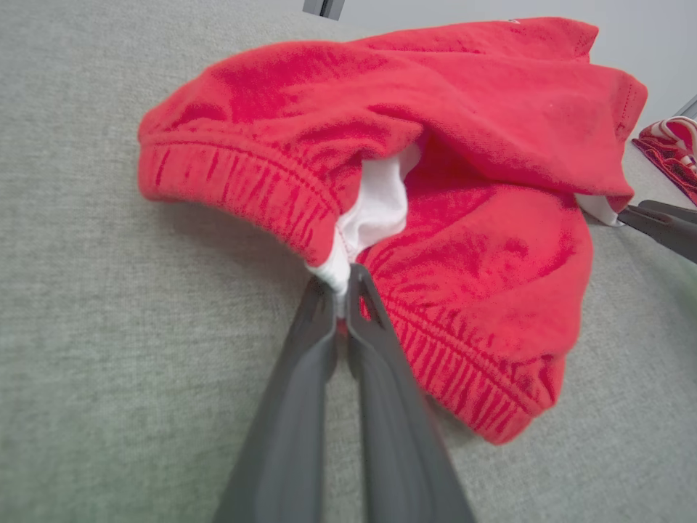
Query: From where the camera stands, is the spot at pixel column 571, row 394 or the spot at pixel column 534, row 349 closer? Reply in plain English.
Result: The spot at pixel column 534, row 349, by the look of it.
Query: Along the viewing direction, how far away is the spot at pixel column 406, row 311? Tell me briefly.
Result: Looks like 111 mm.
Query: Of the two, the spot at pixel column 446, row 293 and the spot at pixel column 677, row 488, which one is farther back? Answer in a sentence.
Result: The spot at pixel column 677, row 488 is more distant.
